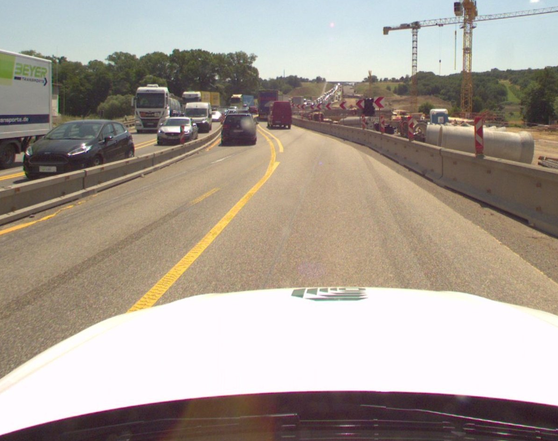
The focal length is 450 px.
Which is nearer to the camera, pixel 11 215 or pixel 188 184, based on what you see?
pixel 11 215

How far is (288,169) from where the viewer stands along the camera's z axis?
13239mm

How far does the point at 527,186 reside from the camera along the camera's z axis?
616cm

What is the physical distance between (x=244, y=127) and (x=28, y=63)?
981cm

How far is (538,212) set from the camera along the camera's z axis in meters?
6.09

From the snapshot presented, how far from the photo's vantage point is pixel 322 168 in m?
13.2

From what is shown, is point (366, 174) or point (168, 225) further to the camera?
point (366, 174)

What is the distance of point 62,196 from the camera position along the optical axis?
27.9ft

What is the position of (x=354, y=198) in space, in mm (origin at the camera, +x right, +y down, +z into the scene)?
(1466, -411, 8597)

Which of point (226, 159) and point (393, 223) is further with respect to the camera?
point (226, 159)

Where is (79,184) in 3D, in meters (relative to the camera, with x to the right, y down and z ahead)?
(-3.72, -0.72, 9.12)

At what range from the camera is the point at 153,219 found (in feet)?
23.7

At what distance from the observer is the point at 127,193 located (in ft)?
31.2

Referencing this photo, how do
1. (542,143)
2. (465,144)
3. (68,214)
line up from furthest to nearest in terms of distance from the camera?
(542,143), (465,144), (68,214)

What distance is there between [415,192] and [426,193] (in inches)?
9.4

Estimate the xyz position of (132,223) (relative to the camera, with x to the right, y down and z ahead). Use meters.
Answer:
(-2.08, -0.01, 7.04)

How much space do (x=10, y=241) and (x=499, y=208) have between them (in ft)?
22.8

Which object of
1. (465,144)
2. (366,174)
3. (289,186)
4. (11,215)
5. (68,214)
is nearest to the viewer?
(11,215)

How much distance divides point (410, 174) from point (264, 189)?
4.02 metres

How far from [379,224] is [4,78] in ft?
40.7

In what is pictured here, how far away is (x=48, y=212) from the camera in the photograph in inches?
308

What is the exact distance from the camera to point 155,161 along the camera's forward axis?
13438 millimetres

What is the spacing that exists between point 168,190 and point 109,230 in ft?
11.0
